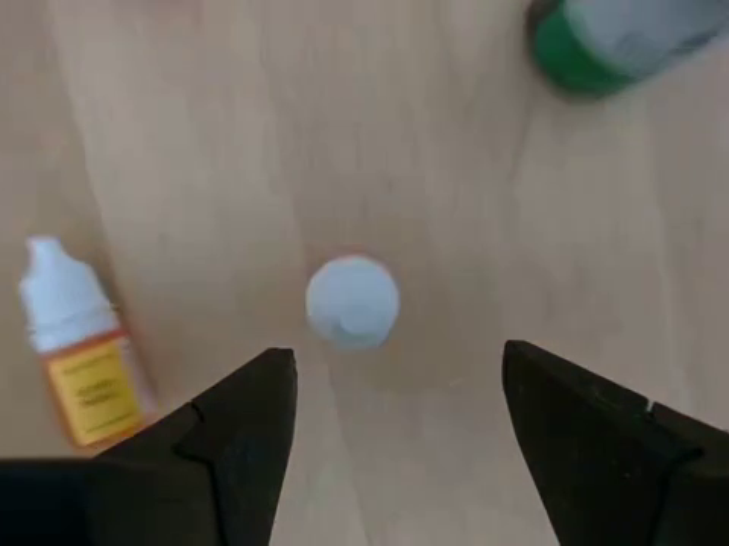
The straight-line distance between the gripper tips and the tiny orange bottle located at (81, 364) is 2.7 inches.
